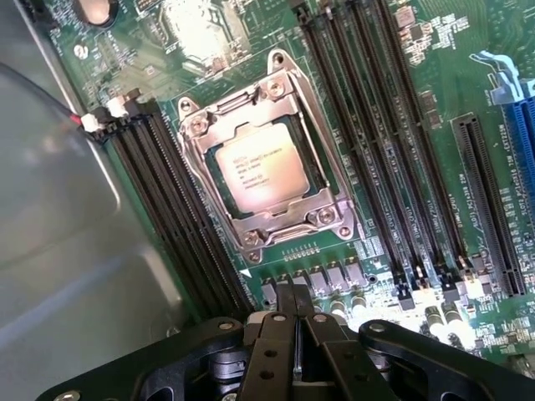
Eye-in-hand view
Measured across, the cpu at 266,171 comes to 43 mm.
The green motherboard at 401,109 and the cpu at 266,171 sit about 71 mm from each other.
